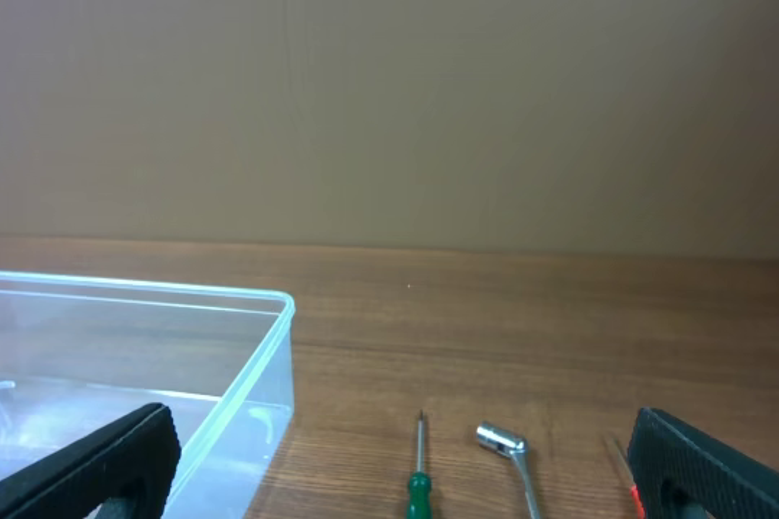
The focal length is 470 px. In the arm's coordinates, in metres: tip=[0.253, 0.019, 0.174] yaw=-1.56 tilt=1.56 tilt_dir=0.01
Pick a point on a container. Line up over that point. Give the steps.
Container: pixel (74, 348)
Going straight down, the gripper lands: below the picture
Error right in the picture ≈ -0.271 m
Error up in the picture ≈ 0.236 m
Picture right, in the arm's axes = (cos(yaw), sin(yaw)) = (cos(-1.56), sin(-1.56)) = (0.011, -1.000)
Picture up, in the arm's axes = (-sin(yaw), cos(yaw)) = (1.000, 0.011)
Move = error right × picture right + error up × picture up = -0.271 × (0.011, -1.000) + 0.236 × (1.000, 0.011) = (0.233, 0.274) m
New position = tip + move = (0.253, 0.019) + (0.233, 0.274) = (0.486, 0.293) m
Distance to move = √(0.233² + 0.274²) = 0.360 m
Lined up before the move (within 0.02 m)? 0.360 ≥ 0.02, so no
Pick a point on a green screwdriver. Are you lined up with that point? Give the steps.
Green screwdriver: pixel (420, 483)
Going straight down, the gripper lands: below the picture
Error right in the picture ≈ 0.007 m
Error up in the picture ≈ 0.132 m
Picture right, in the arm's axes = (cos(yaw), sin(yaw)) = (cos(-1.56), sin(-1.56)) = (0.011, -1.000)
Picture up, in the arm's axes = (-sin(yaw), cos(yaw)) = (1.000, 0.011)
Move = error right × picture right + error up × picture up = 0.007 × (0.011, -1.000) + 0.132 × (1.000, 0.011) = (0.132, -0.006) m
New position = tip + move = (0.253, 0.019) + (0.132, -0.006) = (0.385, 0.013) m
Distance to move = √(0.132² + (-0.006)²) = 0.132 m
Lined up (within 0.02 m)? 0.132 ≥ 0.02, so no
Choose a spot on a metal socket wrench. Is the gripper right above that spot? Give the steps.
Metal socket wrench: pixel (498, 440)
Going straight down, the gripper lands: below the picture
Error right in the picture ≈ 0.062 m
Error up in the picture ≈ 0.166 m
Picture right, in the arm's axes = (cos(yaw), sin(yaw)) = (cos(-1.56), sin(-1.56)) = (0.011, -1.000)
Picture up, in the arm's axes = (-sin(yaw), cos(yaw)) = (1.000, 0.011)
Move = error right × picture right + error up × picture up = 0.062 × (0.011, -1.000) + 0.166 × (1.000, 0.011) = (0.167, -0.060) m
New position = tip + move = (0.253, 0.019) + (0.167, -0.060) = (0.420, -0.041) m
Distance to move = √(0.167² + (-0.060)²) = 0.177 m
Lined up (within 0.02 m)? 0.177 ≥ 0.02, so no
